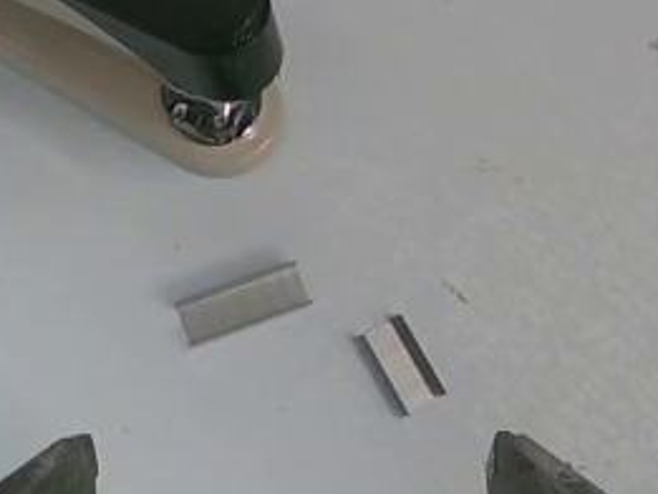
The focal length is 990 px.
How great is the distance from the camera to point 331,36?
0.300 meters

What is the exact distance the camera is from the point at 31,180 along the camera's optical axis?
27.7cm

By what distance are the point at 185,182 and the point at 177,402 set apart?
0.206 feet

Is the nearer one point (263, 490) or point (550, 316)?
point (263, 490)

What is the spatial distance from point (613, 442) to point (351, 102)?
126 mm

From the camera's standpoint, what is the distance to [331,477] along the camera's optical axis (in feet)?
0.888

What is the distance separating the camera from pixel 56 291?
10.65 inches

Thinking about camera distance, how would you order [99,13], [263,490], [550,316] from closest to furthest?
[99,13] < [263,490] < [550,316]

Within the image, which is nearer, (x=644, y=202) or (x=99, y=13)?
(x=99, y=13)

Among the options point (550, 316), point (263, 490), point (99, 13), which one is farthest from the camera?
point (550, 316)

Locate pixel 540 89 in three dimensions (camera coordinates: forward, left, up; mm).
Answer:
(307, -64, 48)

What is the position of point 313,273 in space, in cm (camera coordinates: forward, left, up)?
(28.3, 0.4, -0.8)

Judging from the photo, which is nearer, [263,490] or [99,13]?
[99,13]

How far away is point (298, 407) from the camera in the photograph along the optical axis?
274 millimetres

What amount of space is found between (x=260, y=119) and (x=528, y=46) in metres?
0.087

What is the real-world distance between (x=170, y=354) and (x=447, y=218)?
9.0 centimetres

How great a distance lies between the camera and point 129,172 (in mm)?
281

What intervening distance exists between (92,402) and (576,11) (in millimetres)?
189

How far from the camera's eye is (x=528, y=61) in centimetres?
30.8

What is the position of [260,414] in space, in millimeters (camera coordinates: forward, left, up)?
(272, 19, -47)

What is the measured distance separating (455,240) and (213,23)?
103mm

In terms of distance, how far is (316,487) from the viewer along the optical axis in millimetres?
269

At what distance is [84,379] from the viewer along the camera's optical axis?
10.48 inches
